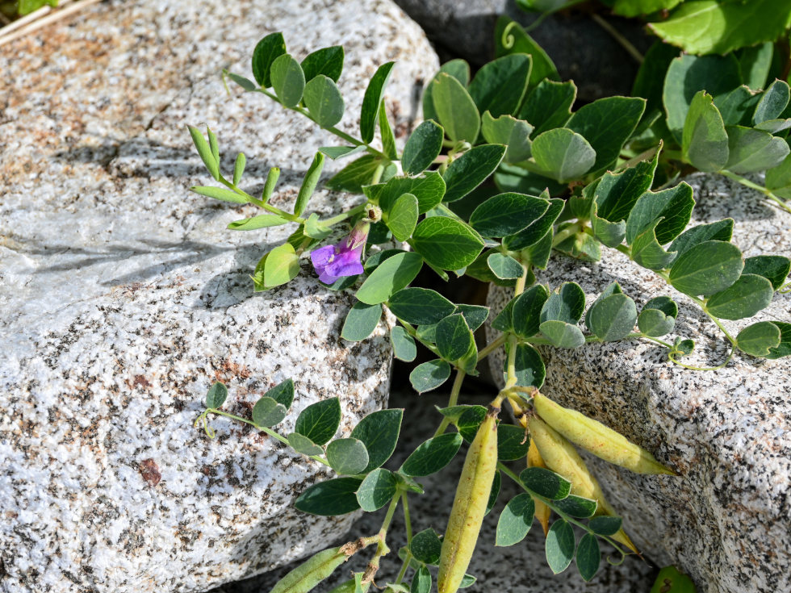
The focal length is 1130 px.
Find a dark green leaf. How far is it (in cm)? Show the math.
Pixel: (374, 102)
Edges: (362, 140), (384, 63)
Apparent size = √((384 - 362)² + (140 - 63)²) = 80 px
Actual size ≈ 2.2 cm
Depth = focal length × actual size / apparent size = 1130 × 2.2 / 80 = 31.1 cm
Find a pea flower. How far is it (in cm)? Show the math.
Pixel: (341, 256)
Edges: (317, 276), (370, 228)
Apparent size = √((370 - 317)² + (276 - 228)²) = 72 px
Actual size ≈ 1.8 cm
Depth = focal length × actual size / apparent size = 1130 × 1.8 / 72 = 28.2 cm
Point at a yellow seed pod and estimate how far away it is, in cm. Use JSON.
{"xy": [466, 510], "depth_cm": 26.9}
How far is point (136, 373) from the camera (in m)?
0.288
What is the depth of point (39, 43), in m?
0.367
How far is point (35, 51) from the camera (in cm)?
36.4
